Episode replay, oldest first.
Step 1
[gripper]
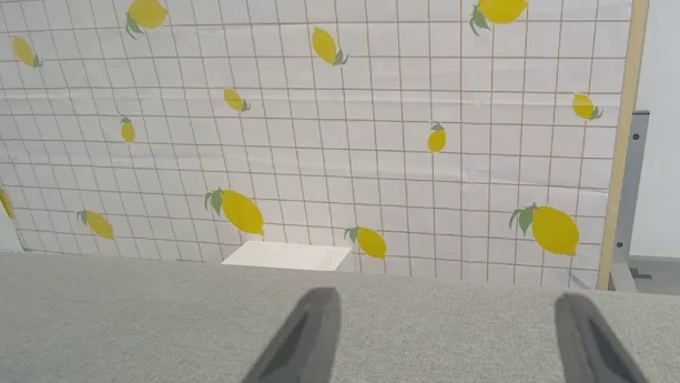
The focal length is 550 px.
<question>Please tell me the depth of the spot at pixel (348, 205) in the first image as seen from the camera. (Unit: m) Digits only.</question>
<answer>1.031</answer>
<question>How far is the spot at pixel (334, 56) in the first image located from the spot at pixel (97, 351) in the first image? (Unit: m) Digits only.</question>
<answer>0.661</answer>
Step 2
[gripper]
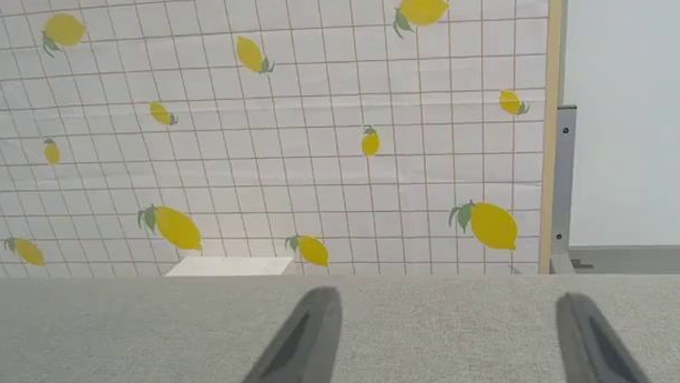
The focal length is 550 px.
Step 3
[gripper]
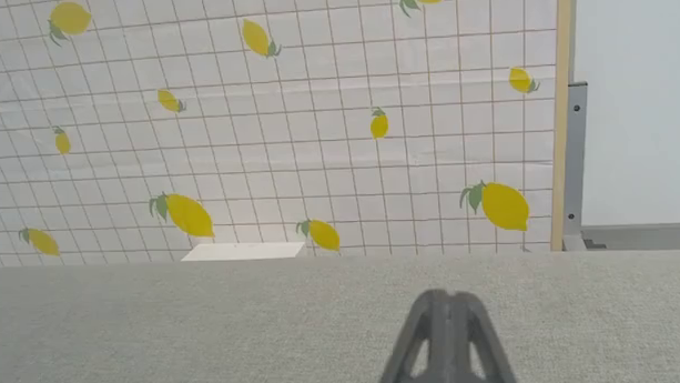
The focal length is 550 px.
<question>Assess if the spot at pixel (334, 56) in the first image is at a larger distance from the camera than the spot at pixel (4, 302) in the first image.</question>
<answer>Yes.</answer>
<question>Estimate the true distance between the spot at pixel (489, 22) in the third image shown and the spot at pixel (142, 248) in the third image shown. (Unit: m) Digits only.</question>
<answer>0.791</answer>
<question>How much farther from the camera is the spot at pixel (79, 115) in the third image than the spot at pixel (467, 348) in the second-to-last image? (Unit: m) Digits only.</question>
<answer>0.752</answer>
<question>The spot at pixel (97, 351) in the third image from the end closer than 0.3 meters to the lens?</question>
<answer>No.</answer>
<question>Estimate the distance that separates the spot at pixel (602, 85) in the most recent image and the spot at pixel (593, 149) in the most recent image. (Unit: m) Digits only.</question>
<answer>0.123</answer>
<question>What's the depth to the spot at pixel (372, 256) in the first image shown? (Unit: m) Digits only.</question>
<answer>1.050</answer>
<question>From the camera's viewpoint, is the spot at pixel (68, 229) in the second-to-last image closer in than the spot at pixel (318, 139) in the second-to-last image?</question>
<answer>No.</answer>
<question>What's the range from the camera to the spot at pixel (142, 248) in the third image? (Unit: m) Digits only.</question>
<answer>1.162</answer>
